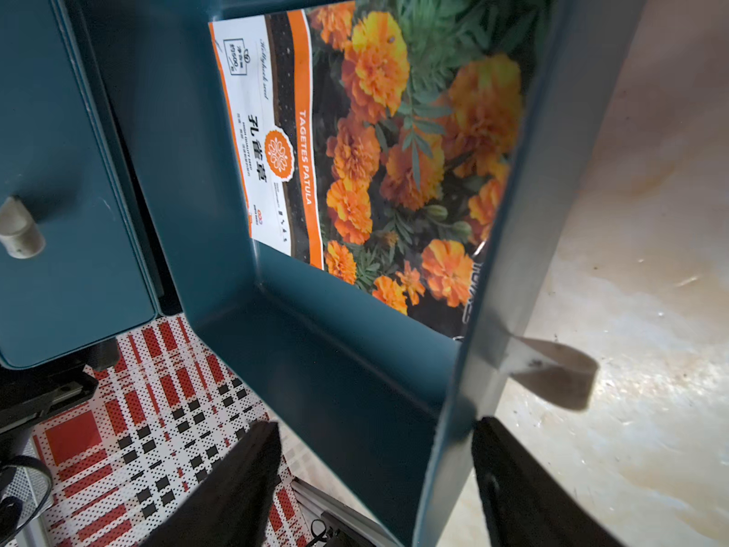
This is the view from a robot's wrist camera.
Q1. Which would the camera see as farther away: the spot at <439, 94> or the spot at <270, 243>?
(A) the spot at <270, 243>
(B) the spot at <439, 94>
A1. (A)

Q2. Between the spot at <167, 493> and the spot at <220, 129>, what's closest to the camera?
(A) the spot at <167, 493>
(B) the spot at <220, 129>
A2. (B)

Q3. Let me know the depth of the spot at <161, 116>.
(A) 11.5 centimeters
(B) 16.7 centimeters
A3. (B)

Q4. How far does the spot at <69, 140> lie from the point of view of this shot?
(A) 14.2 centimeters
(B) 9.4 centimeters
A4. (A)

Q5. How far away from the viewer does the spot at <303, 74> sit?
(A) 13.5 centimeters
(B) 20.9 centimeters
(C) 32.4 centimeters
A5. (A)

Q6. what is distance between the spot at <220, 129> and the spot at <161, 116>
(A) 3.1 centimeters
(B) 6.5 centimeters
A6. (A)

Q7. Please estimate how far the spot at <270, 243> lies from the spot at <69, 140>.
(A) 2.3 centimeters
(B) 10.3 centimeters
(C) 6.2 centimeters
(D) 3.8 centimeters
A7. (B)

